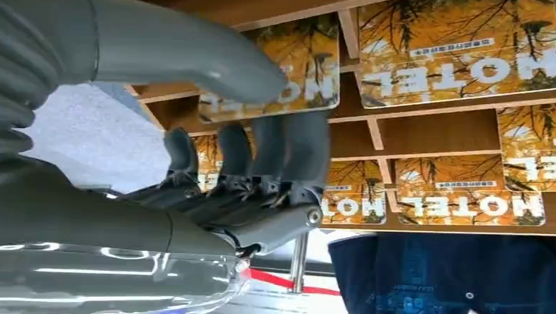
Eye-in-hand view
How far from the camera would you say the spot at 528,187 is?
[1] 19 inches
[2] 5 inches
[3] 2 inches
[4] 10 inches
[2] 5 inches
When you look at this picture and think about how far things are from the camera, which would you say is nearer, the spot at 333,91 or the spot at 206,174?
[1] the spot at 206,174
[2] the spot at 333,91
[2] the spot at 333,91
Quick one: depth of the spot at 330,76?
[1] 4 inches
[2] 3 inches
[3] 7 inches
[1] 4 inches
